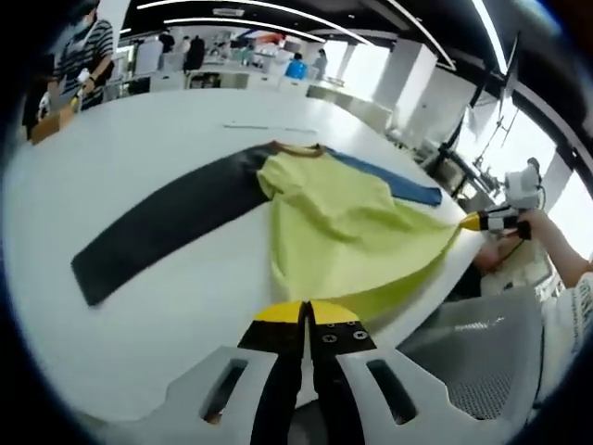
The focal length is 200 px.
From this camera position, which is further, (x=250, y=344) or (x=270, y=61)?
(x=270, y=61)

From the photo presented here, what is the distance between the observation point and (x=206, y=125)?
433 millimetres

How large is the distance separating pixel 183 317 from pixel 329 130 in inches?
26.70

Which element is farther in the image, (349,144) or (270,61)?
(270,61)

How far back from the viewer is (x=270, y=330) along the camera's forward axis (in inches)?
3.19

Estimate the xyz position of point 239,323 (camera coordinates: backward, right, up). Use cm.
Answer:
(-17.5, -6.8, -10.7)

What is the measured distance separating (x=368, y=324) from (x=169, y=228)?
272 mm

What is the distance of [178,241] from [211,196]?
0.089m

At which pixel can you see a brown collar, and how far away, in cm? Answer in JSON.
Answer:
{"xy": [298, 150], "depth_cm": 43.1}

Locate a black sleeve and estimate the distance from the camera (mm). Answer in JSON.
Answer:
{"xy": [167, 222], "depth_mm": 208}

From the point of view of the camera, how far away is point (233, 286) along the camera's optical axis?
0.660ft

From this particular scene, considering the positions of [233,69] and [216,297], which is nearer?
[216,297]

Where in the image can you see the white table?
[139,139]

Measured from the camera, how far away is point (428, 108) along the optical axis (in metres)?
3.306

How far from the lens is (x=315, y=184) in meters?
0.356

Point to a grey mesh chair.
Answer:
(491, 352)

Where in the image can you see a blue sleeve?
[389,181]

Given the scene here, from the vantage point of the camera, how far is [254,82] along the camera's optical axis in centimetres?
186.0

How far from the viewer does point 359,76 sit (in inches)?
165.62

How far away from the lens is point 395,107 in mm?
3042

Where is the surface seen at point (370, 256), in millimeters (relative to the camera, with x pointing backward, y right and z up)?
(-267, 93, -53)

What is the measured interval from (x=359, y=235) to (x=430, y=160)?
84.81 inches

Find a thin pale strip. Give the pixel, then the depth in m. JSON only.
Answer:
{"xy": [269, 127], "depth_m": 0.515}
